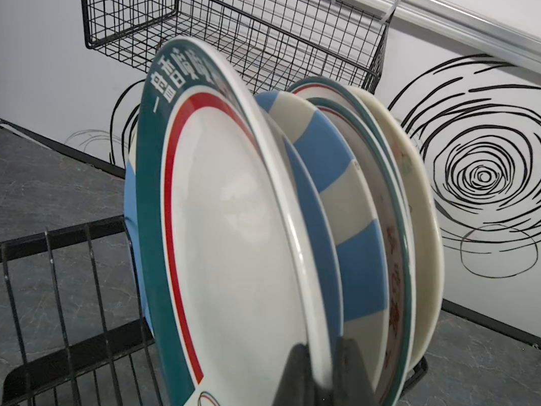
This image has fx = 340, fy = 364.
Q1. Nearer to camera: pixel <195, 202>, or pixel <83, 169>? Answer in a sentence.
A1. In this photo, of pixel <195, 202> and pixel <83, 169>, the one closer to the camera is pixel <195, 202>.

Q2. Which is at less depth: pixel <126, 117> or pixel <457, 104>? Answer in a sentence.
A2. Between pixel <126, 117> and pixel <457, 104>, the one closer to the camera is pixel <457, 104>.

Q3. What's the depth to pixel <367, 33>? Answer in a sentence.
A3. As far as I can tell, pixel <367, 33> is 382mm from the camera.

